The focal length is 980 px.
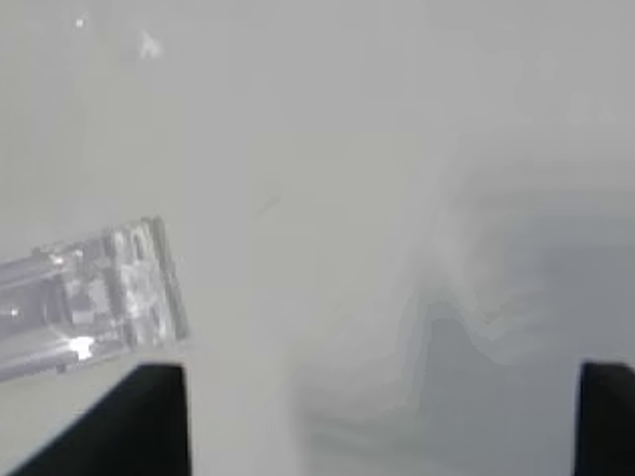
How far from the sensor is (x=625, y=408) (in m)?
0.10

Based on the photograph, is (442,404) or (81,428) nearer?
(81,428)

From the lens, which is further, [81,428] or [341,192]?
[341,192]

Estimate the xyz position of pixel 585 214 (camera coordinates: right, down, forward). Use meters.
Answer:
(0.083, -0.007, 0.299)

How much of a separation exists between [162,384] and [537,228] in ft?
0.68

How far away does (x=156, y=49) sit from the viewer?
0.31 metres

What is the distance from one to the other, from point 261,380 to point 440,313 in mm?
57

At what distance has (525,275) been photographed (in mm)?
296

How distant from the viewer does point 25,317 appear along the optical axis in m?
0.30

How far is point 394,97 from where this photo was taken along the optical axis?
1.005 ft

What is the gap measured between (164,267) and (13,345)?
49 mm

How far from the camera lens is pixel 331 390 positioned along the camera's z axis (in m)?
0.29

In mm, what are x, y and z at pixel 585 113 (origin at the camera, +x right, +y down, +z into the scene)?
(84, -39, 304)

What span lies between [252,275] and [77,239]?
54mm

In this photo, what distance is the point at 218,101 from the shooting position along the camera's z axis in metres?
0.31

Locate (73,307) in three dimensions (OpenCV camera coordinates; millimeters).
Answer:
(-72, 21, 299)

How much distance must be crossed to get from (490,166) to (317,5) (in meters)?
0.07

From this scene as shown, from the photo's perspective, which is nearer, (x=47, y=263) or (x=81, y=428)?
(x=81, y=428)

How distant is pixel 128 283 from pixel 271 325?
45mm

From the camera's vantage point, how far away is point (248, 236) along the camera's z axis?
30.0 cm

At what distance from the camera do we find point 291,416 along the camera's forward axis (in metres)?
0.29
